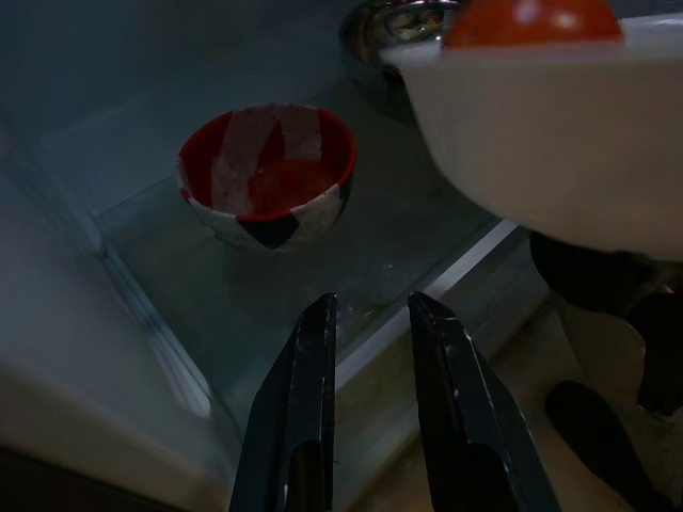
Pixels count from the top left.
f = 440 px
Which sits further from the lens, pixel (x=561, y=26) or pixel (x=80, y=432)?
It would be pixel (x=561, y=26).
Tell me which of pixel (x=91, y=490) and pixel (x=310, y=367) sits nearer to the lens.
Pixel (x=310, y=367), I think.
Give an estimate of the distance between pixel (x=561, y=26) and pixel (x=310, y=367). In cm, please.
About 12.9 cm.
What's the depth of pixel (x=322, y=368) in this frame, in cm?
8.0 cm.
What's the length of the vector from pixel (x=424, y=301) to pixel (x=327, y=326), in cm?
Looks like 2.3 cm.
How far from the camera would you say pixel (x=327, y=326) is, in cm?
I'd estimate 9.1 cm.
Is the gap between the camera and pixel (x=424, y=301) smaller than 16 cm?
Yes
